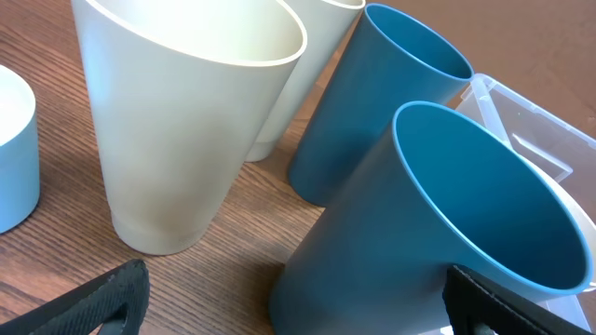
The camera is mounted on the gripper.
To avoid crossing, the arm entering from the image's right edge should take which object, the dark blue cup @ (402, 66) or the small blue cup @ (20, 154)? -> The dark blue cup
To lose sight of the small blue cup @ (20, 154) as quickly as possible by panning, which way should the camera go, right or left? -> Right
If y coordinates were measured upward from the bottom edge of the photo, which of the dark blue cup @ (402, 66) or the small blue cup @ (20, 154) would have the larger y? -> The dark blue cup
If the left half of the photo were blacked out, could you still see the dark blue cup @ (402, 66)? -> Yes
